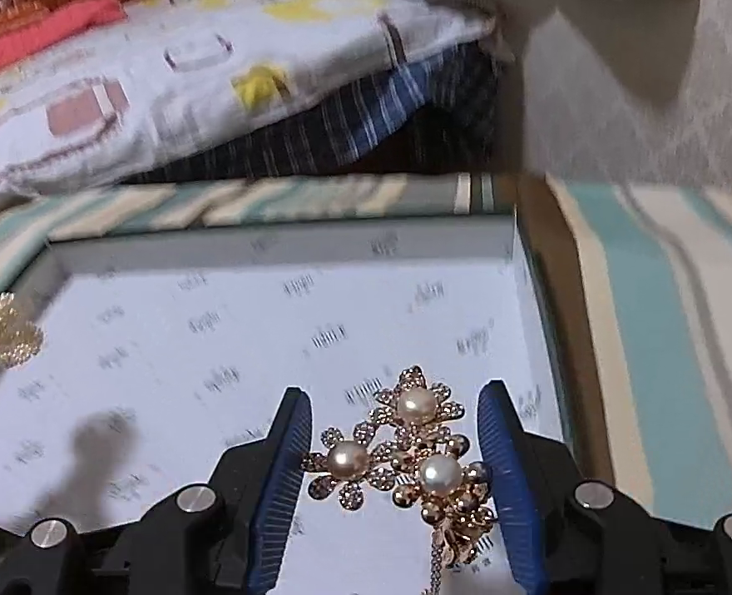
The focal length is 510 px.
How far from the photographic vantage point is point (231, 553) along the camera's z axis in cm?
6.9

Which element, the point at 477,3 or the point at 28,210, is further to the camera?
the point at 477,3

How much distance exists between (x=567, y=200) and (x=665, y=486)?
243 millimetres

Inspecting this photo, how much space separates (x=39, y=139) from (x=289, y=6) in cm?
56.9

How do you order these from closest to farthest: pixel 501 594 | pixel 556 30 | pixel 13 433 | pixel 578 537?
pixel 578 537, pixel 501 594, pixel 13 433, pixel 556 30

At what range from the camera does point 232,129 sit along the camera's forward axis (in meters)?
0.68

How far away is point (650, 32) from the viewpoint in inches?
23.31

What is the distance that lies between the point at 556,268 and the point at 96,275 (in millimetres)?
308

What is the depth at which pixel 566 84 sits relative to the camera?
2.561 feet

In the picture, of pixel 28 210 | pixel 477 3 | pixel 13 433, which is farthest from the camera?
pixel 477 3

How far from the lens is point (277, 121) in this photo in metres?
0.72

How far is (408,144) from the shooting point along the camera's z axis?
83.7cm

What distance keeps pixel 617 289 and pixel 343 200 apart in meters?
0.22

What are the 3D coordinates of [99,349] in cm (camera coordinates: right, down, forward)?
(-16.0, 3.3, 27.5)

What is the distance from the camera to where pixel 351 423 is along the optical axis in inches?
8.67

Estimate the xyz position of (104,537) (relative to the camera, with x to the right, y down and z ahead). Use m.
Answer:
(-0.044, 0.041, 0.071)

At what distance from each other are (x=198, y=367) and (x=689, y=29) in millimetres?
737

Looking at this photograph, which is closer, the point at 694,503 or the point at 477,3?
the point at 694,503

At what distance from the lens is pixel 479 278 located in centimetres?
28.2

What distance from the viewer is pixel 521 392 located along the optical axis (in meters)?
0.22

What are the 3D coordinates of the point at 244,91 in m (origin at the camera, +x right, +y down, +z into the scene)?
(-0.177, -0.293, 0.676)

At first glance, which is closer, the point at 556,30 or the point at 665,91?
the point at 665,91

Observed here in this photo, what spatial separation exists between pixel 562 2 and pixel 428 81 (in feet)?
0.90
